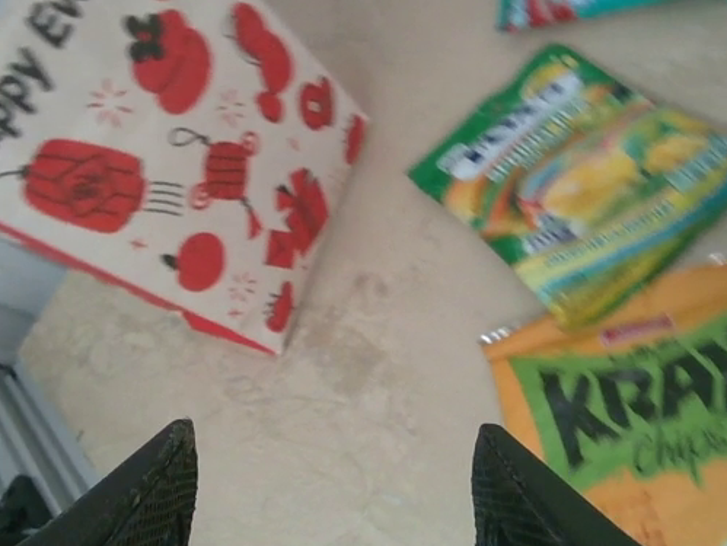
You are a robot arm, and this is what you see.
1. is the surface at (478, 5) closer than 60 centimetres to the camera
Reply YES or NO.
YES
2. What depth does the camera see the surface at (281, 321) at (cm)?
The surface at (281, 321) sits about 41.0 centimetres away.
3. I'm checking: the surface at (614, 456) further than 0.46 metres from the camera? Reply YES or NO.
NO
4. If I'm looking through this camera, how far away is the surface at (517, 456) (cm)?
8.4 centimetres.
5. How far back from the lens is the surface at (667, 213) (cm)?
The camera is 30.0 centimetres from the surface at (667, 213).
